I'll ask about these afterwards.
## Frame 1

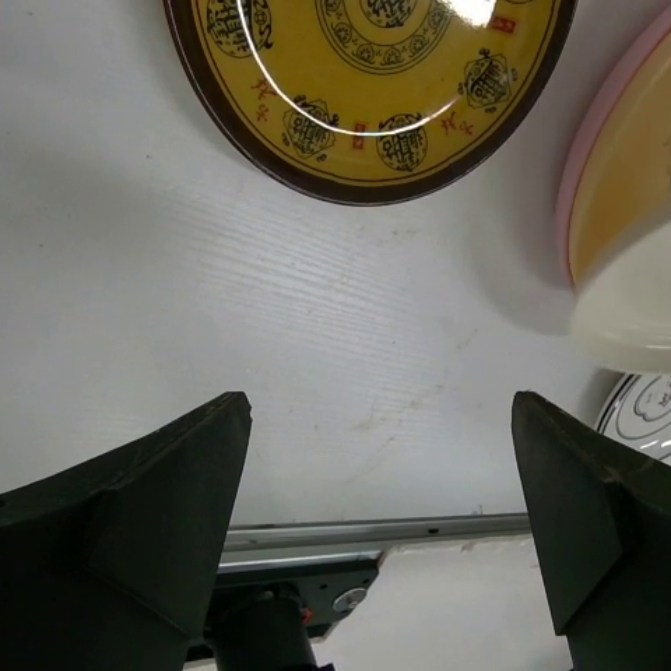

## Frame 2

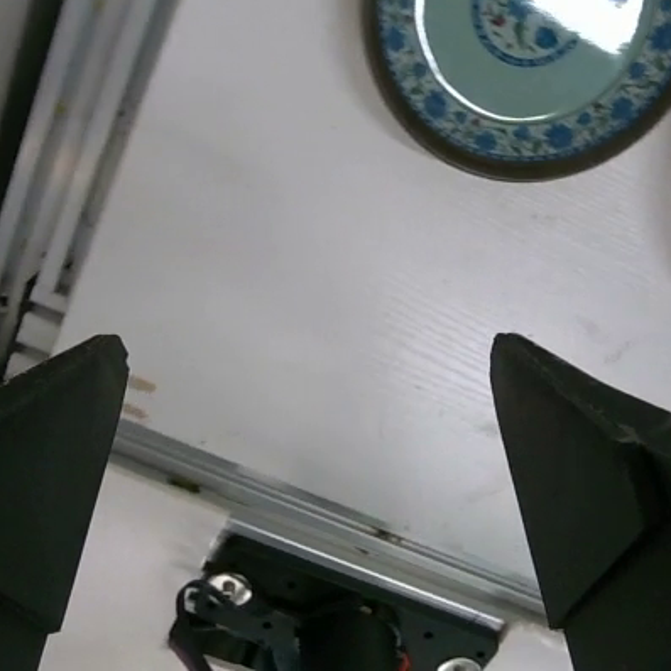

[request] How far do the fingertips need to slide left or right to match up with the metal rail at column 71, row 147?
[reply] Left: 13.3 cm
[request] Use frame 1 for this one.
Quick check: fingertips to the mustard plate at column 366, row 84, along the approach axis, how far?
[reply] About 12.5 cm
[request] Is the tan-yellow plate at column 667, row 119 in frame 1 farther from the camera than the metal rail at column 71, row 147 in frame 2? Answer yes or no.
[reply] No
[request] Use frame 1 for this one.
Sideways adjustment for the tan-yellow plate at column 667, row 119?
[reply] Right: 13.9 cm
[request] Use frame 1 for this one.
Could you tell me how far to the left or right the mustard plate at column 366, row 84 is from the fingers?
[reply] Left: 0.6 cm
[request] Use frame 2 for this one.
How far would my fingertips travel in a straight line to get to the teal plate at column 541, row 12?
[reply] About 21.7 cm
